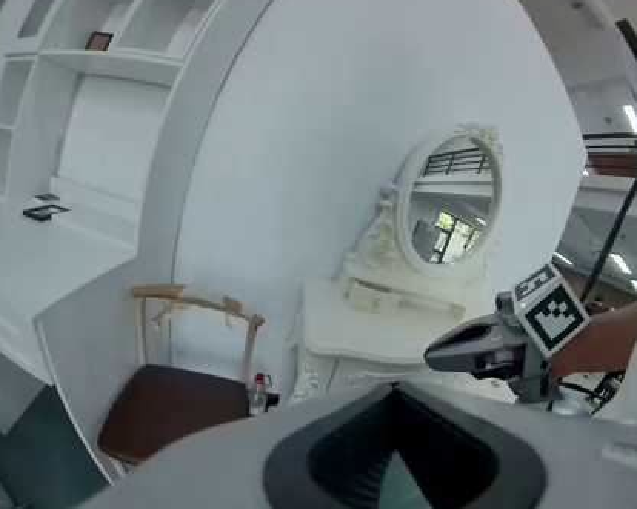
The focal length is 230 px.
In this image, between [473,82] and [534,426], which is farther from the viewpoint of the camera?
[473,82]

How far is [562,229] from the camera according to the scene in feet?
3.366

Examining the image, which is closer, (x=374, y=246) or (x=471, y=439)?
(x=471, y=439)

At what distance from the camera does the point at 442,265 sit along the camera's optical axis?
39.95 inches

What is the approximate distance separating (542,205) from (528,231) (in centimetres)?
20.3

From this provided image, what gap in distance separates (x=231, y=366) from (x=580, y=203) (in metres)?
4.507

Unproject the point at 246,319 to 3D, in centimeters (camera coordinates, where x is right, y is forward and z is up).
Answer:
(-24.4, 77.6, -21.0)

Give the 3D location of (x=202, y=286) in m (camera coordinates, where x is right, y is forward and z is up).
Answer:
(-0.505, 1.002, -0.131)

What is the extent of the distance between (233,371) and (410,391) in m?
1.319

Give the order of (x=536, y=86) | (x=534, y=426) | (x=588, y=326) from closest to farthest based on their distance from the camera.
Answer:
(x=534, y=426) < (x=588, y=326) < (x=536, y=86)

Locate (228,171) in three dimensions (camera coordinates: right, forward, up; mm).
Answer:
(-352, 895, 316)

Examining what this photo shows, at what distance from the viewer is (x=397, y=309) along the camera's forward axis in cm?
89.1

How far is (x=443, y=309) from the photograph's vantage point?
0.968m

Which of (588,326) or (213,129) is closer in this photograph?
(588,326)

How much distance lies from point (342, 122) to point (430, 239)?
2.110ft

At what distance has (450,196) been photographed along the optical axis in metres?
0.971

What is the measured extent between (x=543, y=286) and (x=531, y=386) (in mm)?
132

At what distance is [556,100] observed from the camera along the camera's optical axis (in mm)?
806

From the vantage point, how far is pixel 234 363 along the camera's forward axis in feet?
3.800

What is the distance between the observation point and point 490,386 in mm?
609

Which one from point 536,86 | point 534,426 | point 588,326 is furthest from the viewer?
point 536,86

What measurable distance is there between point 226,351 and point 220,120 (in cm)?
102.4

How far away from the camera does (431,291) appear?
97.1cm
